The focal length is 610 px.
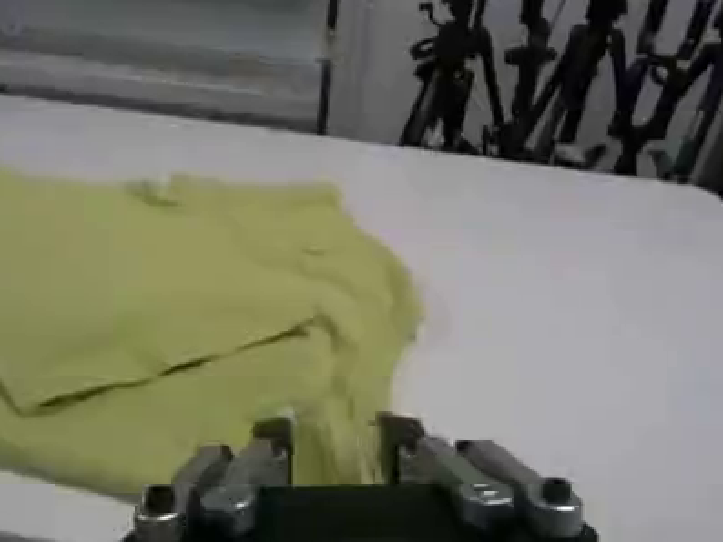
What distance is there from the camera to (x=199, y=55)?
144.0 centimetres

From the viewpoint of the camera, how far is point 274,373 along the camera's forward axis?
32.2 cm

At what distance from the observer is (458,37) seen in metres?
1.206

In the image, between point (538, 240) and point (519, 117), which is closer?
point (538, 240)

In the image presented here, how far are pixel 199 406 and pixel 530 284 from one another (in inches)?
10.72

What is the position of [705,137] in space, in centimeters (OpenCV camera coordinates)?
(69.6, -26.9, 127.8)

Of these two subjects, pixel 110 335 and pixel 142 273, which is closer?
pixel 110 335

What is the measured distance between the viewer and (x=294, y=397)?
12.06 inches

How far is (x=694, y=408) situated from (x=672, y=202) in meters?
0.388

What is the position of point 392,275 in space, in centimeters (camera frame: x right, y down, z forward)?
(2.1, 0.4, 43.2)

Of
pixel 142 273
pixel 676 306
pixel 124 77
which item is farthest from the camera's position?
pixel 124 77

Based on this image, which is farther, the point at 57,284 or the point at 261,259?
the point at 261,259

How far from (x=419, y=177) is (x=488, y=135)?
719mm

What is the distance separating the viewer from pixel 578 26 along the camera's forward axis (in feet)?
4.188

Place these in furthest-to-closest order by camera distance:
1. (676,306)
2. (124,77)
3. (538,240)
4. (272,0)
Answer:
(272,0) → (124,77) → (538,240) → (676,306)

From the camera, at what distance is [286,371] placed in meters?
0.324

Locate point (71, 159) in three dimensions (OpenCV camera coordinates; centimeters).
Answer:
(-28.5, -11.0, 58.1)

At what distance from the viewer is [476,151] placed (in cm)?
134.0

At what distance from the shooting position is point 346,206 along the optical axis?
1.809 feet

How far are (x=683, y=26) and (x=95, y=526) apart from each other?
5.230 feet

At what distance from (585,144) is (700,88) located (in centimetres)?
25.6

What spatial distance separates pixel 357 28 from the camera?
1.520 m

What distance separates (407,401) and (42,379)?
0.613 ft
